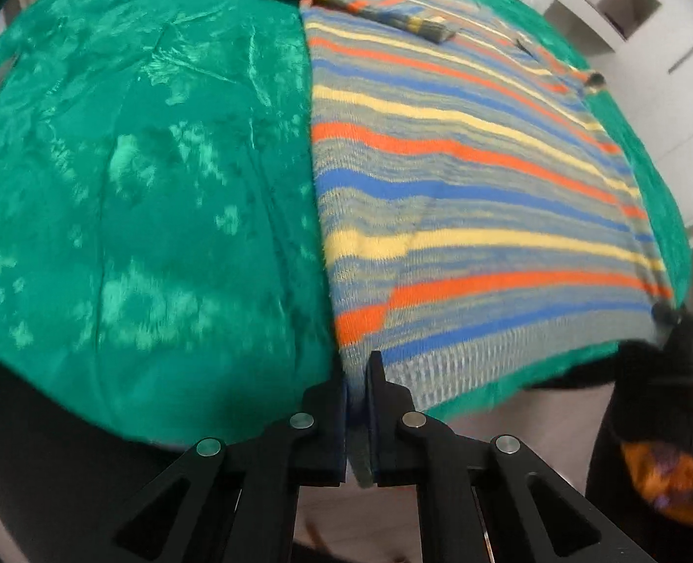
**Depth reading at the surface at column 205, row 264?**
Around 0.109 m.

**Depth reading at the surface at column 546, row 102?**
Around 0.202 m.

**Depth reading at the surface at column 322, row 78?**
Around 0.139 m.

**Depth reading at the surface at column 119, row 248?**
Around 0.098 m.

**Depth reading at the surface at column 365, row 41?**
Around 0.156 m.

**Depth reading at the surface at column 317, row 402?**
Around 0.085 m.

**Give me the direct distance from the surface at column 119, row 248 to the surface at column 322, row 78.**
Around 0.134 m.

